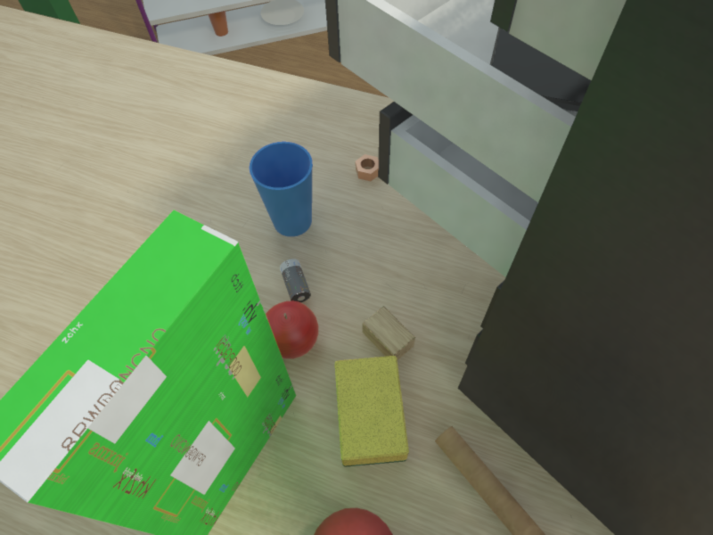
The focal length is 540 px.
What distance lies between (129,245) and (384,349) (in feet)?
1.216

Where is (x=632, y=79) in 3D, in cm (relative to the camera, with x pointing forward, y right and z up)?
(22.6, 11.6, 7.9)

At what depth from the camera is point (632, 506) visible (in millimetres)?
464

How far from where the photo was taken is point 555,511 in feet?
1.778

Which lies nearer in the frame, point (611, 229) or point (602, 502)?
point (611, 229)

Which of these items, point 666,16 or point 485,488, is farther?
point 485,488

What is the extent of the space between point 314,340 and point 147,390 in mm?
297

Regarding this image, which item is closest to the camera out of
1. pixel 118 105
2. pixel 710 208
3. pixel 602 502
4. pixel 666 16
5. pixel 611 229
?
pixel 666 16

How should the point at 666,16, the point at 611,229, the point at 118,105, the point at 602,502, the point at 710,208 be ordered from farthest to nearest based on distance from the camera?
the point at 118,105
the point at 602,502
the point at 611,229
the point at 710,208
the point at 666,16

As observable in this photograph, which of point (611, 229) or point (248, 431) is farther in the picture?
point (248, 431)

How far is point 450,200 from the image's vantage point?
42.9 cm

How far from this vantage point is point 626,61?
22.3 centimetres

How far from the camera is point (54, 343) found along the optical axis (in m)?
0.305

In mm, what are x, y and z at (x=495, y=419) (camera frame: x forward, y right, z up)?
(579, 150, -163)

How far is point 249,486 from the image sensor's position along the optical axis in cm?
56.0

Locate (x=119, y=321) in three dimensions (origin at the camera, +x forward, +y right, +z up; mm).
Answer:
(311, -137, -31)

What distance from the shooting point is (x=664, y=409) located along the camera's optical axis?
0.347 meters

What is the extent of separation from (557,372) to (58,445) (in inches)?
13.44

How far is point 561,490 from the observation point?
55.2 centimetres

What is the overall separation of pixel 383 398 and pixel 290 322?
5.06 inches

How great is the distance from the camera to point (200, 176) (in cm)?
77.7

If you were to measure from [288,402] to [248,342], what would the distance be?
0.192 meters

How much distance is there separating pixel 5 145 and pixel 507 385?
798 mm
